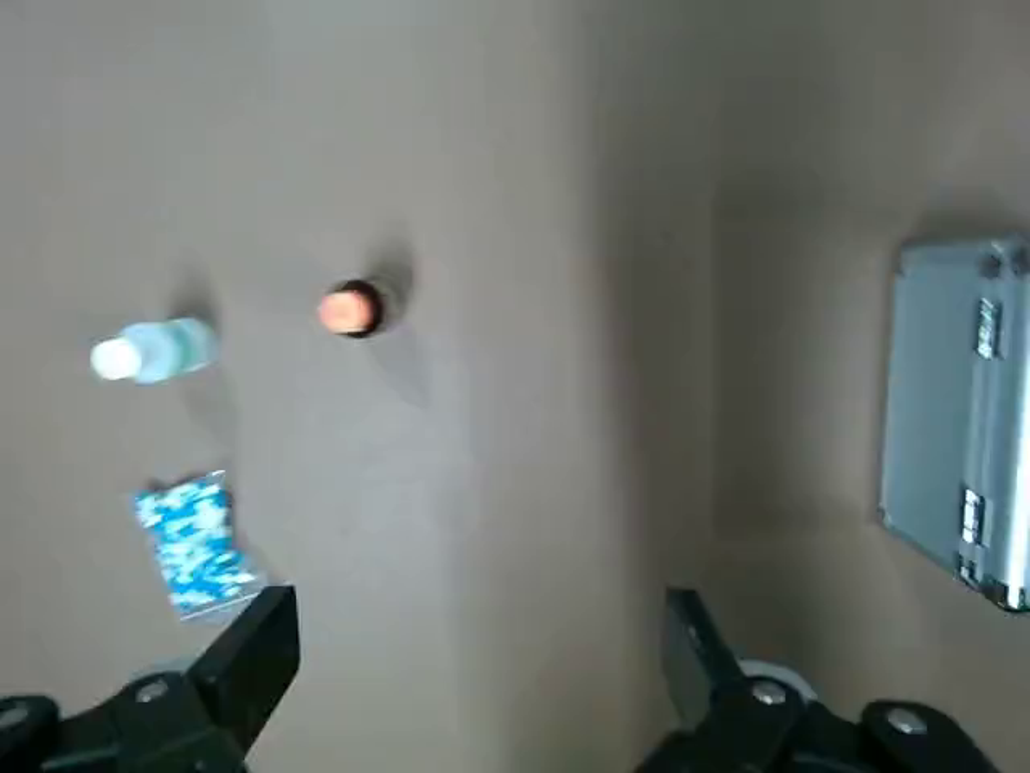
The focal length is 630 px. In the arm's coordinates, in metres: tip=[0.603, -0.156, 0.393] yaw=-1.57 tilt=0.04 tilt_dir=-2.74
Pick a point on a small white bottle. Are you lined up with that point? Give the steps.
Small white bottle: at (152, 353)
Spot straight below the gripper: (509, 380)
Gap right in the image ≈ -0.266 m
Gap up in the image ≈ 0.034 m
Image right, in the arm's axes = (cos(yaw), sin(yaw)) = (cos(-1.57), sin(-1.57)) = (0.001, -1.000)
Image up, in the arm's axes = (-sin(yaw), cos(yaw)) = (1.000, 0.001)
Move = gap right × image right + gap up × image up = -0.266 × (0.001, -1.000) + 0.034 × (1.000, 0.001) = (0.034, 0.266) m
Target = tip + move = (0.603, -0.156) + (0.034, 0.266) = (0.637, 0.110) m
Distance to move = √(0.034² + 0.266²) = 0.268 m
Lined up (within 0.02 m)? 0.268 ≥ 0.02, so no
